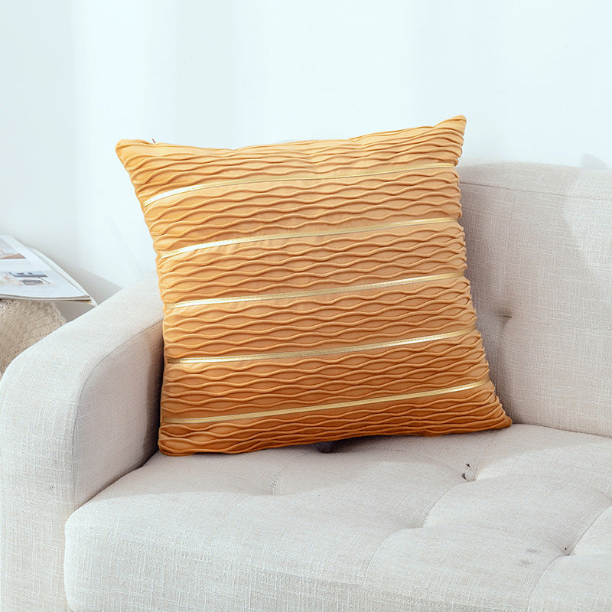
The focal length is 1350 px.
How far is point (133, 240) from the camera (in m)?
2.21
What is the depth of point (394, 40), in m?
1.97
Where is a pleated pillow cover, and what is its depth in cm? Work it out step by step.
Pixel: (313, 291)
Edges: (117, 153), (487, 367)
Size in the image = sqrt((487 - 117)^2 + (367 - 153)^2) = 427 px
Real size: about 53.0 cm
Distance from the camera = focal length * real size / size in the image = 1350 * 53.0 / 427 = 167.6 cm
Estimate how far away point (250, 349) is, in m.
1.65
